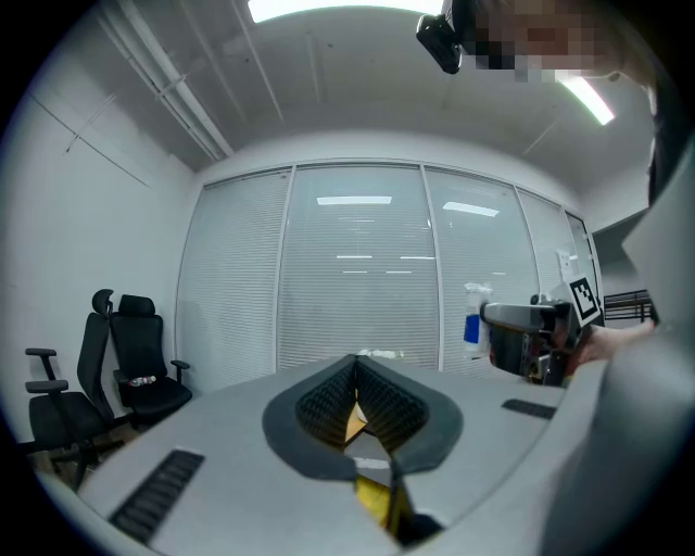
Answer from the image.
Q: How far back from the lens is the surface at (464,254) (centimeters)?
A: 135.4 cm or so.
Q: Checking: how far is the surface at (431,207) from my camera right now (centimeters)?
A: It's about 146.6 cm away.
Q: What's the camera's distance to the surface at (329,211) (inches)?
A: That's 56.9 in.
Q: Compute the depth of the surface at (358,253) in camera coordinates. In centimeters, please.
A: I'd say 134.8 cm.
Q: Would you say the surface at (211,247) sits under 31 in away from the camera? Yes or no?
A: No.
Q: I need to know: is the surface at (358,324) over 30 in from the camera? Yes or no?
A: Yes.
